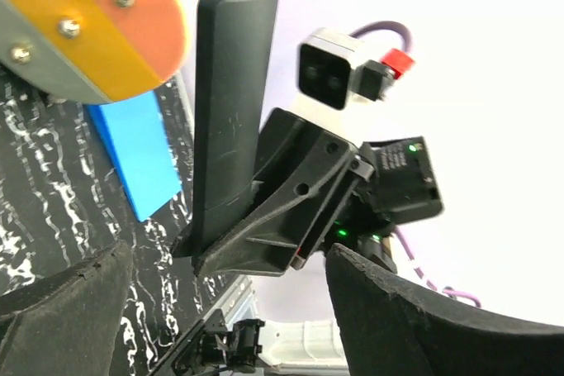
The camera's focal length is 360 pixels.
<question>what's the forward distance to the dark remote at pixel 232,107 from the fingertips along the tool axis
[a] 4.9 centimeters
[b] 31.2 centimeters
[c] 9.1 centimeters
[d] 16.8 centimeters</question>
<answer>a</answer>
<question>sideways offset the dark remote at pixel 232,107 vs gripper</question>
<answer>Right 0.2 centimeters.</answer>
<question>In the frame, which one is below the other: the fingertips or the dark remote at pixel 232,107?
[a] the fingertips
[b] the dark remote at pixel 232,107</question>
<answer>a</answer>
